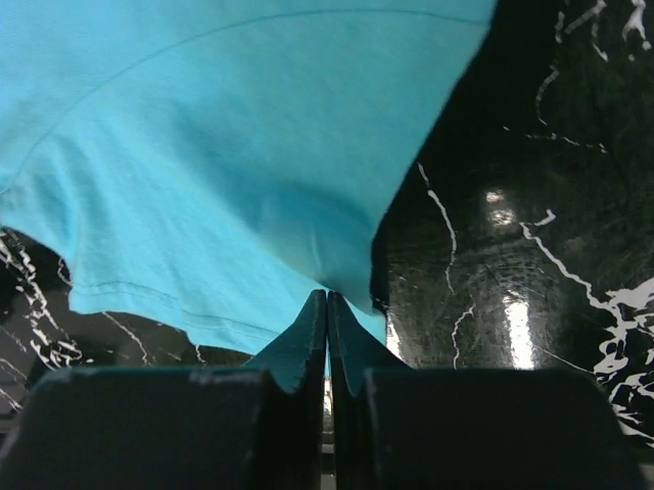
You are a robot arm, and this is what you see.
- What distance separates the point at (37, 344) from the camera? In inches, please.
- The z-distance from the camera to the point at (37, 344) is 10.6 in.
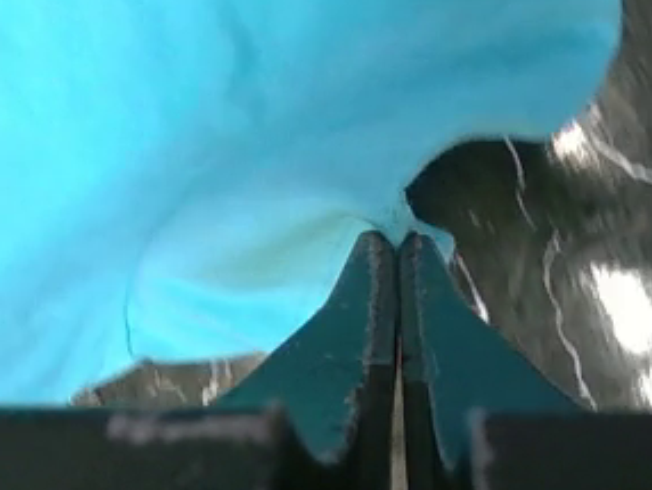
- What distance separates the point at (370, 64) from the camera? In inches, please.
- The z-distance from the camera to the point at (370, 64) is 12.0 in.
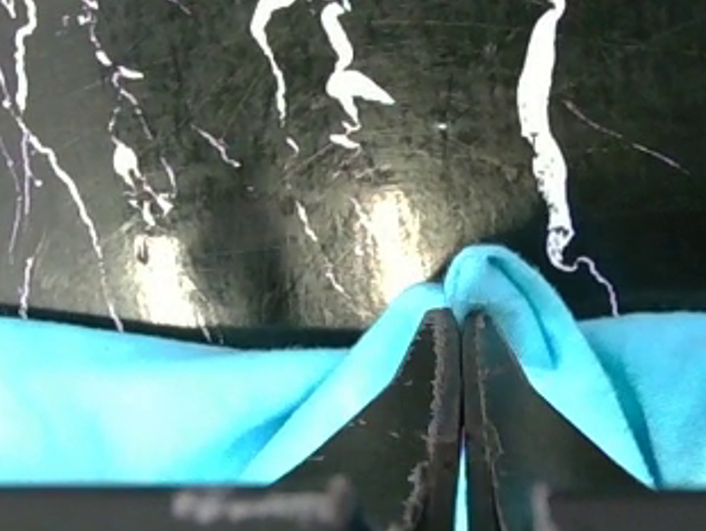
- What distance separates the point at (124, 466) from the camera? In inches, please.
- The z-distance from the camera to the point at (124, 466) is 8.3 in.
